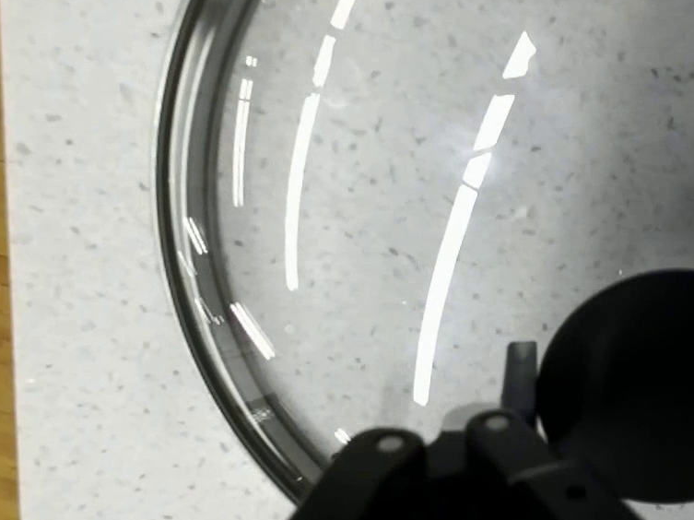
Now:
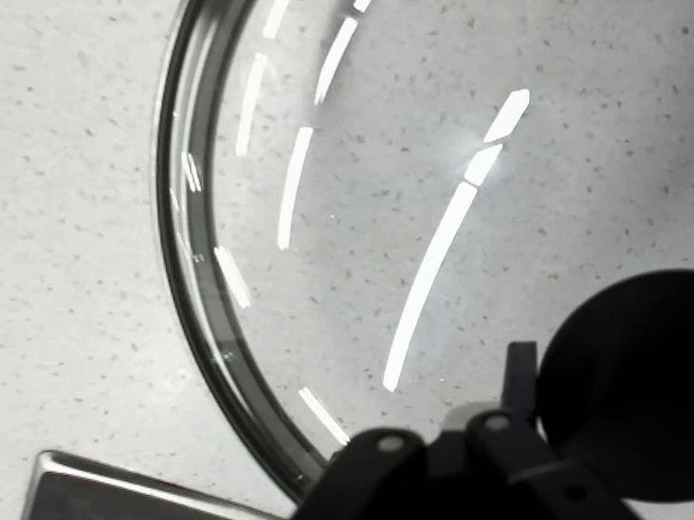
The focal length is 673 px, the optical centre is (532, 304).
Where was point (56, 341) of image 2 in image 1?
[134, 450]
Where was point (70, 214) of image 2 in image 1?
[132, 292]
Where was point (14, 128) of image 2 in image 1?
[57, 195]
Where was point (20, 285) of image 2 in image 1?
[86, 387]
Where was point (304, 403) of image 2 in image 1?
hidden
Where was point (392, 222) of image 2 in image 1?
[524, 247]
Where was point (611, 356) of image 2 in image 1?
moved
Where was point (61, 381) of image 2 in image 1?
[145, 497]
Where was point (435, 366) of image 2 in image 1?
hidden
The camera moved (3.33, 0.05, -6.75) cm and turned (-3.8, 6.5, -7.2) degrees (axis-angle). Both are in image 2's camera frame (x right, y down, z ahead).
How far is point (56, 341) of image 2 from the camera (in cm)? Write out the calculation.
Same point in image 1: (134, 450)
Lens distortion: small
Corrected for the turn = (134, 450) rotated by (3.8, -6.5, 7.2) degrees = (14, 354)
Disparity in x = 14 - 56 = -42 px
Pixels from centre = 14 - 532 = -518 px
Depth = (focal length × move right - pixels from centre × move ahead) / disparity = (673 × 3.33 - (-518) × (-6.75)) / (-42) = (2241.09 - 3496.5) / (-42) = -1255.41 / (-42) = 29.9 cm
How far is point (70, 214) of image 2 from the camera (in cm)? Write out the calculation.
Same point in image 1: (132, 292)
Lens distortion: small
Corrected for the turn = (132, 292) rotated by (3.8, -6.5, 7.2) degrees = (26, 185)
Disparity in x = 26 - 70 = -44 px
Pixels from centre = 26 - 532 = -506 px
Depth = (focal length × move right - pixels from centre × move ahead) / disparity = (673 × 3.33 - (-506) × (-6.75)) / (-44) = (2241.09 - 3415.5) / (-44) = -1174.41 / (-44) = 26.7 cm
